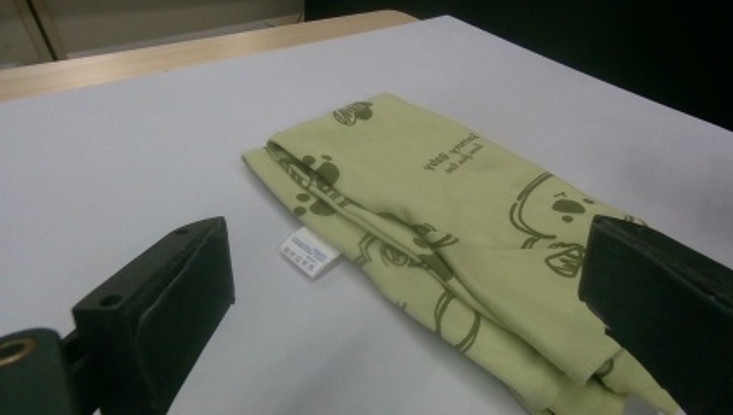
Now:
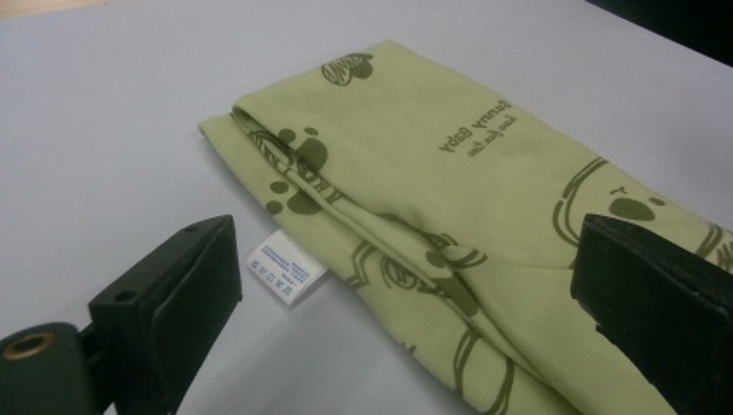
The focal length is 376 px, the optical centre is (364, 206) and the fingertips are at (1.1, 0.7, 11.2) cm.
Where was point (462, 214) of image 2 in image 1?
[441, 212]
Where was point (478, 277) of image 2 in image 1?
[452, 254]
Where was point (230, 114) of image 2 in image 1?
[265, 148]
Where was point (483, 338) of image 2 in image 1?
[456, 297]
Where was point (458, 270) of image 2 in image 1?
[437, 250]
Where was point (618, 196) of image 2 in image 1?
[559, 198]
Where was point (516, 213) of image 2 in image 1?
[481, 211]
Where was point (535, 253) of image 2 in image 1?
[495, 238]
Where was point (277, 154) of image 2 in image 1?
[301, 174]
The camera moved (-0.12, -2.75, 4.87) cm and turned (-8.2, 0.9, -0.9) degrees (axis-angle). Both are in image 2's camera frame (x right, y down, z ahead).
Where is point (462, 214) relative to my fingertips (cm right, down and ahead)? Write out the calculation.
In image 1: (441, 212)
Lens distortion: small
With the camera's turn undone = (441, 212) rotated by (8.2, -0.9, 0.9) degrees = (436, 159)
Shift in y = 159 - 214 = -55 px
Pixels from centre = 159 - 206 = -47 px
Depth = (focal length · move down - pixels from centre · move ahead) / shift = (376 · (-2.75) - (-47) · 4.87) / (-55) = (-1034 - (-228.89)) / (-55) = -805.11 / (-55) = 14.6 cm
Right of the camera = (x - centre x) · depth / focal length = (462 - 364) · 14.6 / 376 = 3.8 cm
Down from the camera = (y - centre y) · depth / focal length = (214 - 206) · 14.6 / 376 = 0.3 cm
Offset = (right, down, depth) - fingertips = (3.8, 0.3, 14.6) - (1.1, 0.7, 11.2) = (2.7, -0.4, 3.4) cm
Between the fingers? no
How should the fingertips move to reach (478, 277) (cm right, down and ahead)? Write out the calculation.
In image 1: (452, 254)
Lens distortion: small
With the camera's turn undone = (452, 254) rotated by (8.2, -0.9, 0.9) degrees = (445, 201)
Shift in y = 201 - 277 = -76 px
Pixels from centre = 201 - 206 = -5 px
Depth = (focal length · move down - pixels from centre · move ahead) / shift = (376 · (-2.75) - (-5) · 4.87) / (-76) = (-1034 - (-24.35)) / (-76) = -1009.65 / (-76) = 13.3 cm
Right of the camera = (x - centre x) · depth / focal length = (478 - 364) · 13.3 / 376 = 4.0 cm
Down from the camera = (y - centre y) · depth / focal length = (277 - 206) · 13.3 / 376 = 2.5 cm
Offset = (right, down, depth) - fingertips = (4.0, 2.5, 13.3) - (1.1, 0.7, 11.2) = (2.9, 1.8, 2.1) cm
Between the fingers? no
